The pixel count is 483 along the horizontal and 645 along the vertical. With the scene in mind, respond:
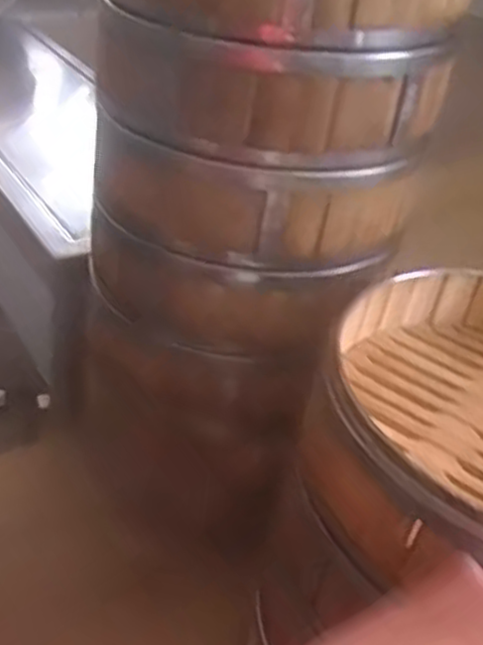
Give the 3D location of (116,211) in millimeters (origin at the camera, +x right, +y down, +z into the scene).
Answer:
(-82, -72, 496)

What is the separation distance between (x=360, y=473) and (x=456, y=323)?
0.558 feet

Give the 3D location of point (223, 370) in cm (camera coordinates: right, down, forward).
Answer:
(-1.3, 3.1, 50.6)

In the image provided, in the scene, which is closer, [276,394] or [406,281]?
[406,281]

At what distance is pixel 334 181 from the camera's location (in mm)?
433

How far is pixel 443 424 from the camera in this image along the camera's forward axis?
41.3 cm

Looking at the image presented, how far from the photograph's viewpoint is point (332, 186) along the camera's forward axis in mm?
435

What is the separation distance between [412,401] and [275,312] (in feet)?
0.32

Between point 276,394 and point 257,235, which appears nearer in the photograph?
point 257,235

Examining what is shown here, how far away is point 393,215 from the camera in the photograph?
1.543 feet

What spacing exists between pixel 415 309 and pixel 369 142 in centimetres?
10.7

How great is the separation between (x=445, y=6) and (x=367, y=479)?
0.24 metres

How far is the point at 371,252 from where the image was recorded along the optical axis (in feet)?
1.58

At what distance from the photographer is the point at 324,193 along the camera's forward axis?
0.43m

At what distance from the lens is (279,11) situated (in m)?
0.38

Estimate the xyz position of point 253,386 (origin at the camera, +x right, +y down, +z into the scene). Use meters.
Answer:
(0.006, 0.042, 0.511)

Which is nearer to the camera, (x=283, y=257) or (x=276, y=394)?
(x=283, y=257)

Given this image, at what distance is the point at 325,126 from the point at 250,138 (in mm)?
39

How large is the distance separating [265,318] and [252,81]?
0.476 feet

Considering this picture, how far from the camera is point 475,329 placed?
0.49 meters

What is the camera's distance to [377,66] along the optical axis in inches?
16.02
